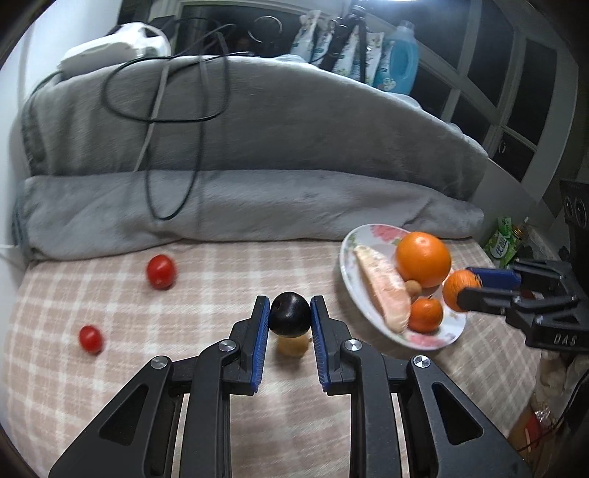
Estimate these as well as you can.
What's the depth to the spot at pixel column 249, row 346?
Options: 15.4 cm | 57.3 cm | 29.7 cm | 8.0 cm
8.0 cm

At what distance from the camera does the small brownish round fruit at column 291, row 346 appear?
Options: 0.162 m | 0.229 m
0.162 m

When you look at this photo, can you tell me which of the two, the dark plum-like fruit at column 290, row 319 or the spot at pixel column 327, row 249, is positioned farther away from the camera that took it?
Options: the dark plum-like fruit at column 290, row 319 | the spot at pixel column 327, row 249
the spot at pixel column 327, row 249

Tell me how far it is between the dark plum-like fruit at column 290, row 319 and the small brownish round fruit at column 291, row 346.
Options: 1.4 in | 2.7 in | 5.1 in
2.7 in

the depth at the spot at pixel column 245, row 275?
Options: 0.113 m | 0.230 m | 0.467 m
0.230 m

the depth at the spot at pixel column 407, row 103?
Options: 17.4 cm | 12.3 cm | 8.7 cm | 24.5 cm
24.5 cm

